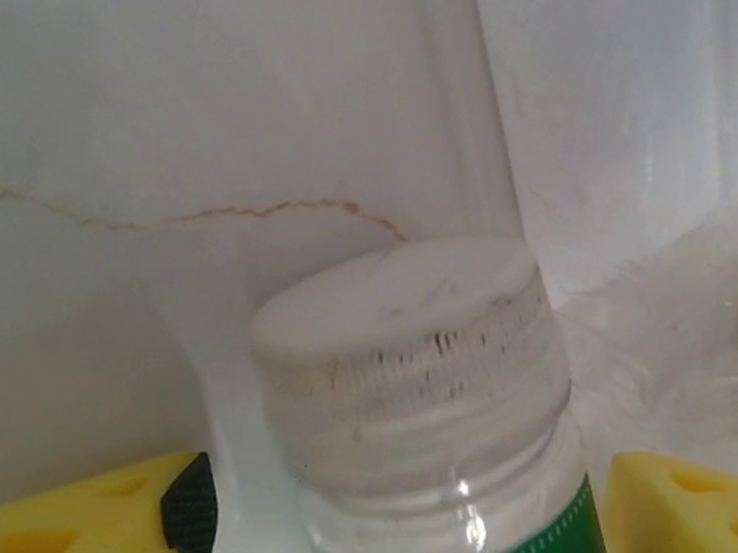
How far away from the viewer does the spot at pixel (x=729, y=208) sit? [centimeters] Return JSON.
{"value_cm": 15.3}

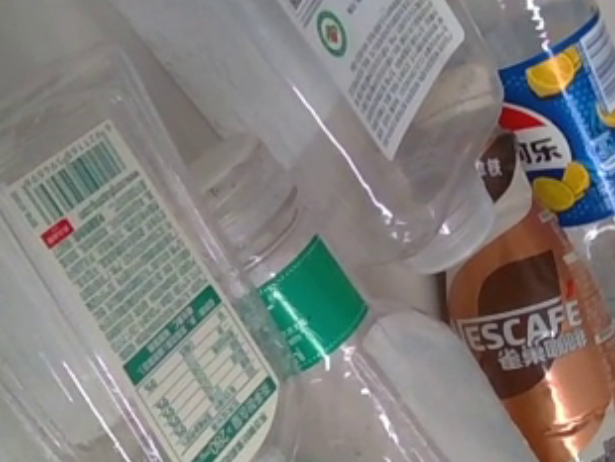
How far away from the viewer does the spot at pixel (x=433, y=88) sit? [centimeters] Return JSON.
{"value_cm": 23.7}

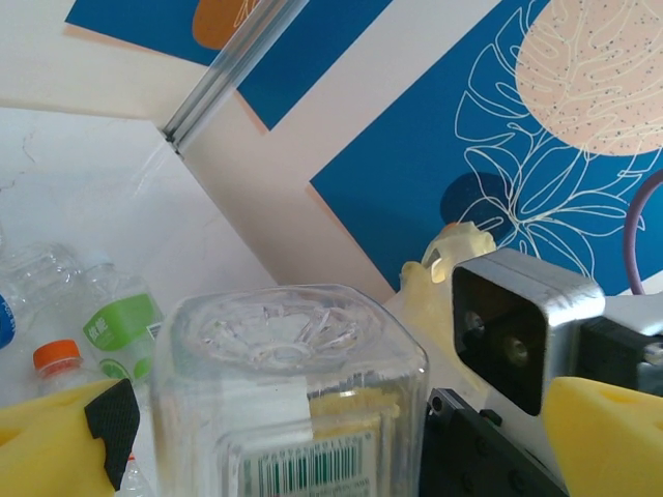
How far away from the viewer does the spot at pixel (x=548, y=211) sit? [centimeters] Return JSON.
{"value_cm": 56.8}

